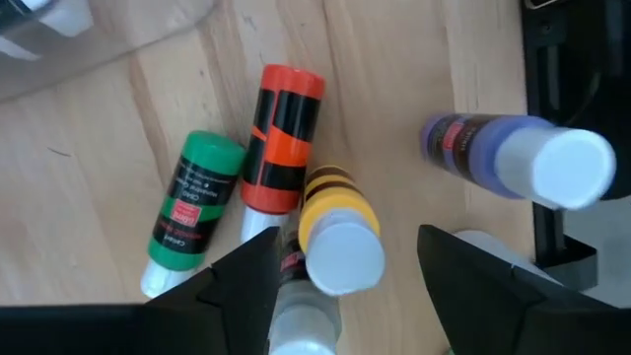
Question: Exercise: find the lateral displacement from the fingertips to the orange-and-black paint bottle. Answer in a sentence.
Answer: The TCP must translate sideways to align with the orange-and-black paint bottle, by 28 mm to the left.

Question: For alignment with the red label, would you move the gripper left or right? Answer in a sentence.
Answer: The side of the gripper that the red label is on is the left.

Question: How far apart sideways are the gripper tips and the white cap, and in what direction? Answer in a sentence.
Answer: Centering the tool tip on the white cap calls for a sideways translation of 4 mm to the left.

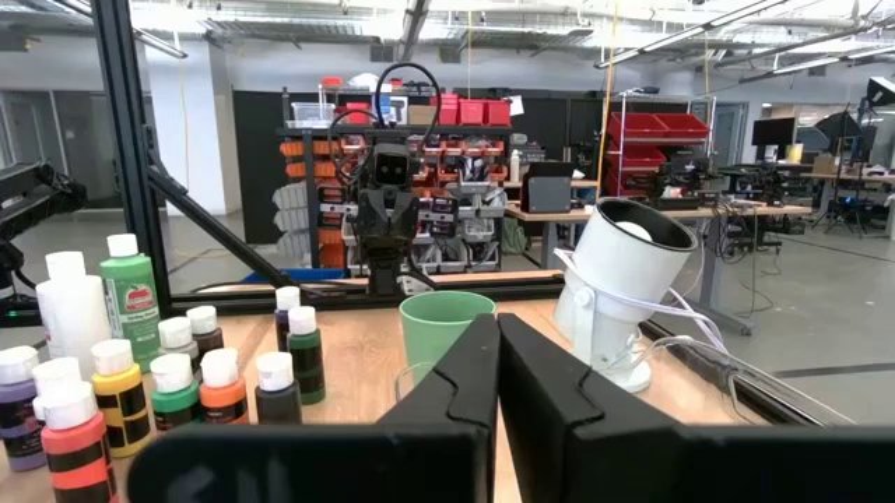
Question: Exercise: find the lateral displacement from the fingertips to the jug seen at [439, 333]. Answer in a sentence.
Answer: The TCP must translate sideways to align with the jug seen at [439, 333], by 21 mm to the left.

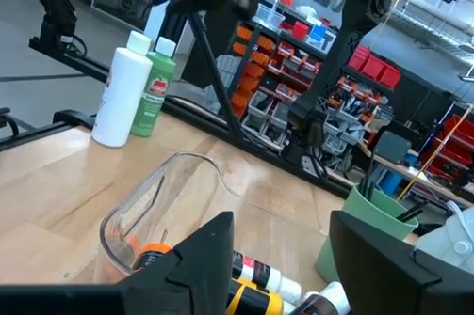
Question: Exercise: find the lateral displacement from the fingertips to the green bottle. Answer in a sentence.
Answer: The TCP must translate sideways to align with the green bottle, by 160 mm to the left.

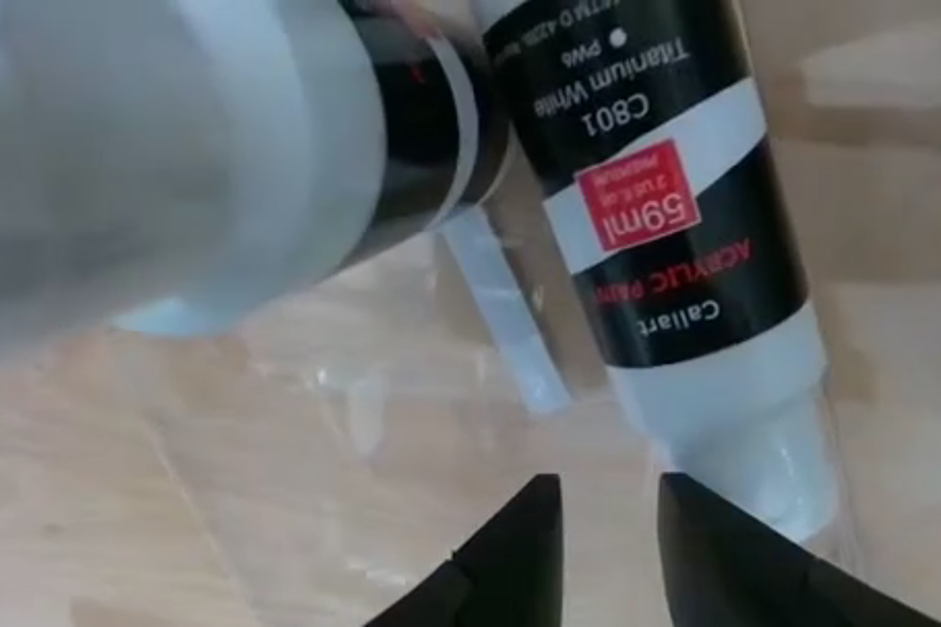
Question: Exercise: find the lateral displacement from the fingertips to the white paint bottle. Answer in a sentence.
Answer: The TCP must translate sideways to align with the white paint bottle, by 7 mm to the right.

